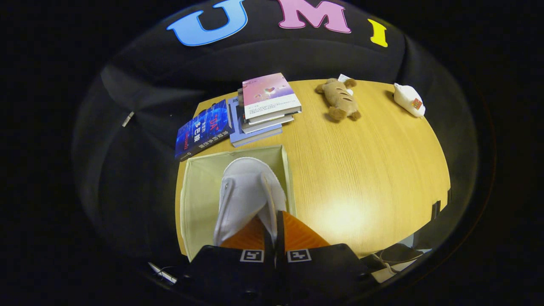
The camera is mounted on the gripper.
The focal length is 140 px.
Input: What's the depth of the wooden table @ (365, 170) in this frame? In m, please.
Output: 0.340 m.
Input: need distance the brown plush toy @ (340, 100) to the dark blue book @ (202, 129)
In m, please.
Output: 0.477 m.
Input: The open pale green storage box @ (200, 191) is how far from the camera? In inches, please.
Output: 10.5 in.
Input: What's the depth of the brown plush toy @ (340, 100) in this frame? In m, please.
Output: 0.383 m.
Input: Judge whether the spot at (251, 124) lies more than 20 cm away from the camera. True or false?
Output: True.
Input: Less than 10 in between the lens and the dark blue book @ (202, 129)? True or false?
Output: False.
